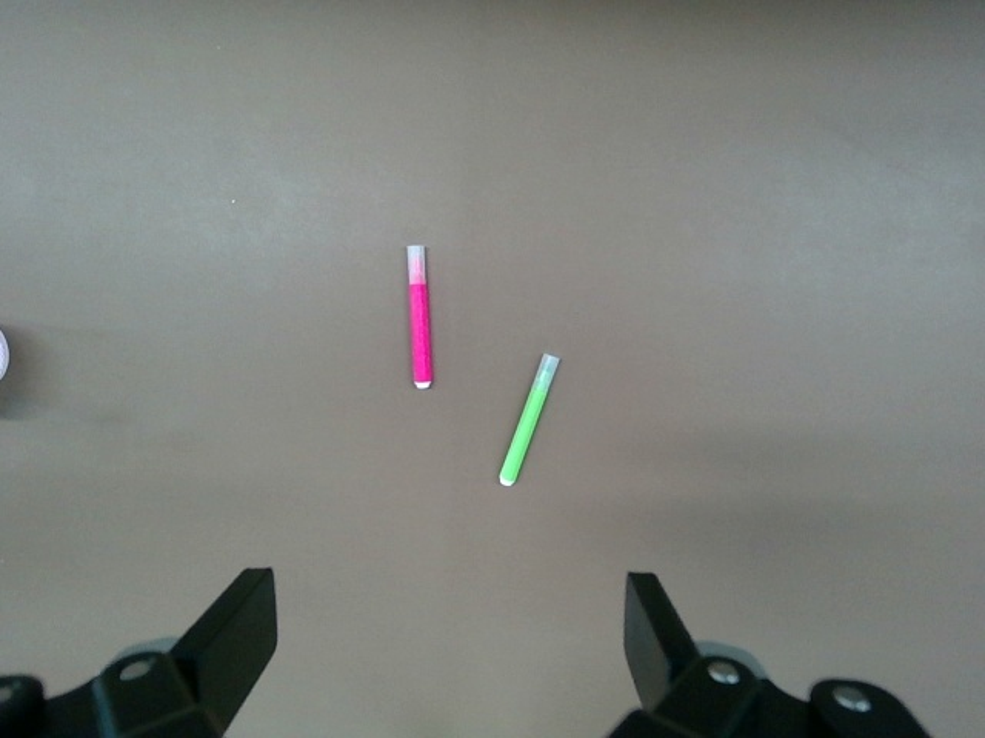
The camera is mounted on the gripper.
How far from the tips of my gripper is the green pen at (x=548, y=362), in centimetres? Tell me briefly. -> The Euclidean distance from the gripper fingertips to the green pen at (x=548, y=362) is 40.4 centimetres.
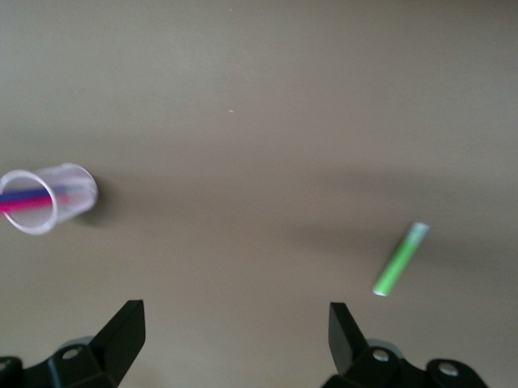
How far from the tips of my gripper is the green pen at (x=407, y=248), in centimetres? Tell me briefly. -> The Euclidean distance from the gripper fingertips to the green pen at (x=407, y=248) is 39.2 centimetres.
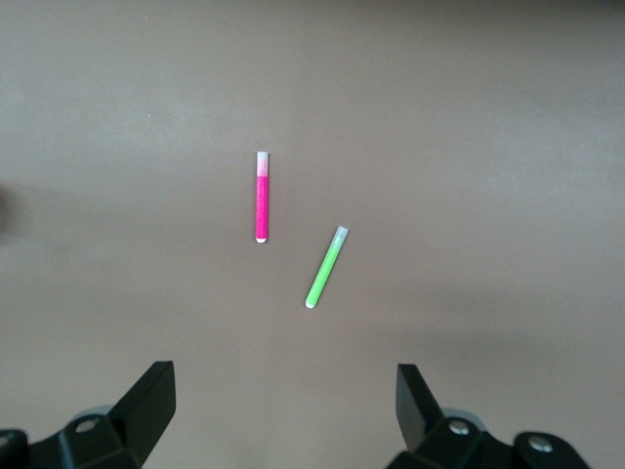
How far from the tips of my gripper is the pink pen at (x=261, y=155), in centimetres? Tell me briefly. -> The Euclidean distance from the gripper fingertips to the pink pen at (x=261, y=155) is 43.2 centimetres.
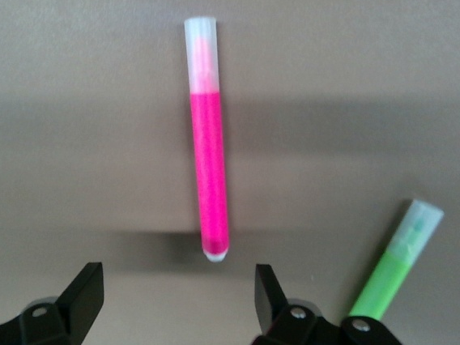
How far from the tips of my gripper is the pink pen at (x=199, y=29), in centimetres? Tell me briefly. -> The Euclidean distance from the gripper fingertips to the pink pen at (x=199, y=29) is 12.5 centimetres.
